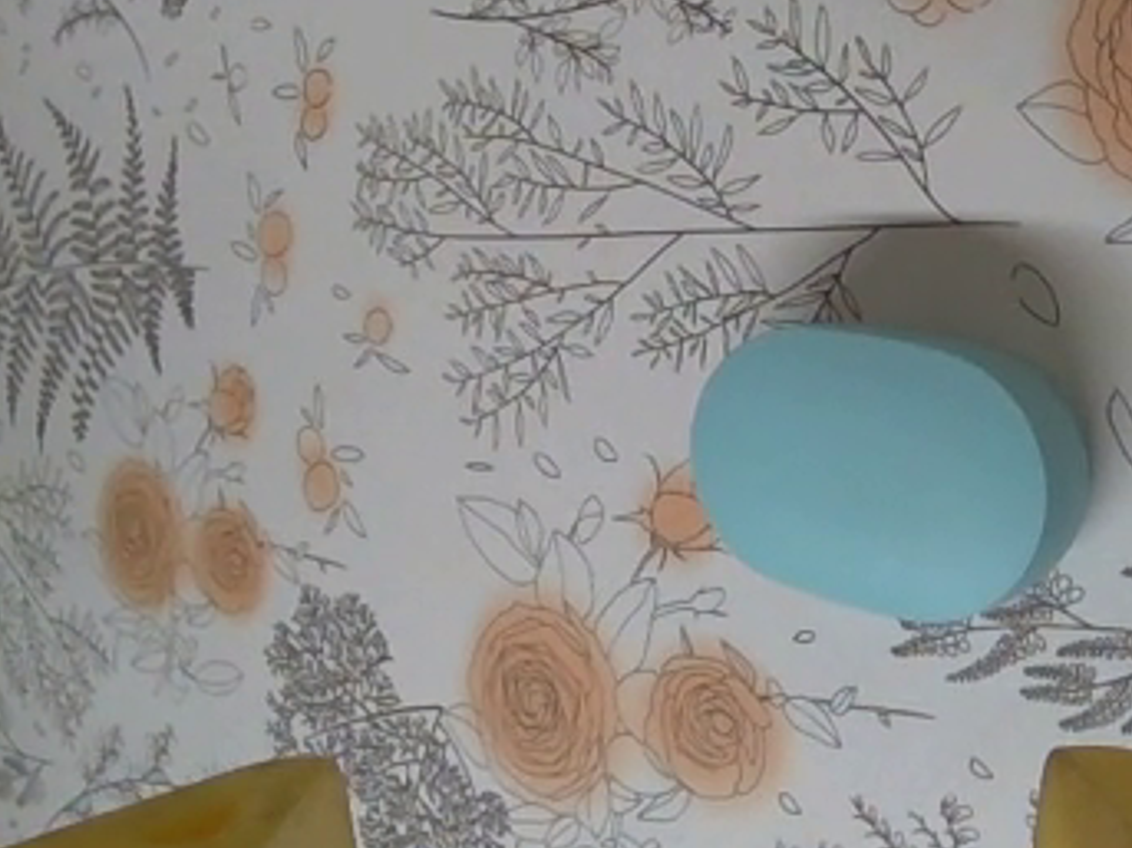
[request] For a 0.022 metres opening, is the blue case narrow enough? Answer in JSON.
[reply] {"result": false}
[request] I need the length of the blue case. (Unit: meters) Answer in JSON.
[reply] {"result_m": 0.061}
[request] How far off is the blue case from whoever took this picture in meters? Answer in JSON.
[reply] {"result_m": 0.183}
